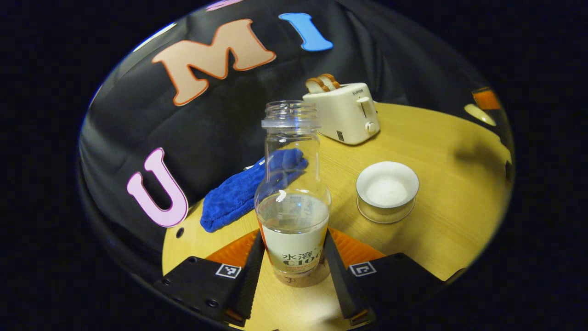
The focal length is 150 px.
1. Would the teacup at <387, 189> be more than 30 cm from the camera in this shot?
No
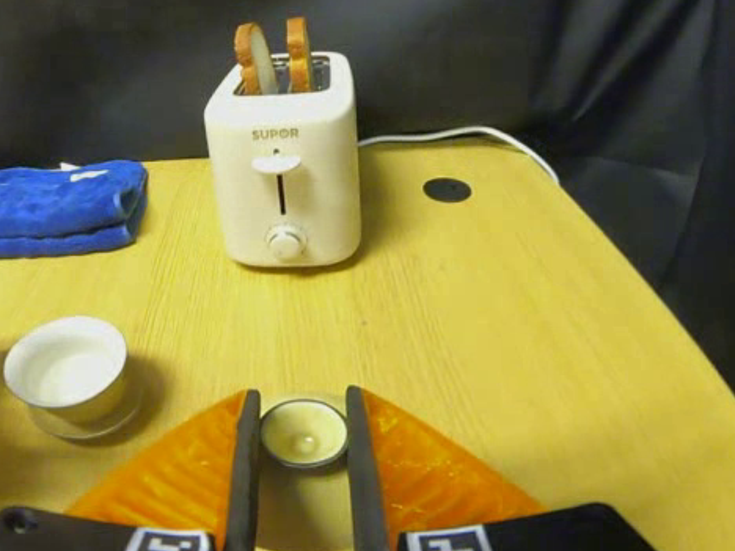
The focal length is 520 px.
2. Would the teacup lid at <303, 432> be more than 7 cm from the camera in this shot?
Yes
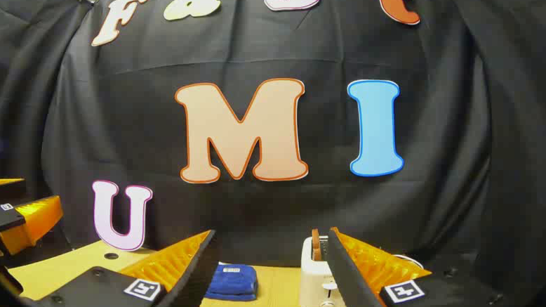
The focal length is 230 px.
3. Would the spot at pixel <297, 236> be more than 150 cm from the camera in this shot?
No
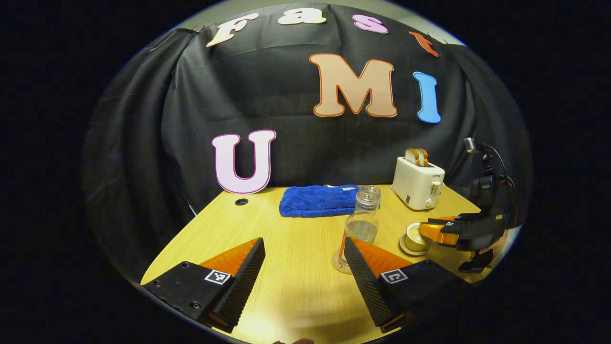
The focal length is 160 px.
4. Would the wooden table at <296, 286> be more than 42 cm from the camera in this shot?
No
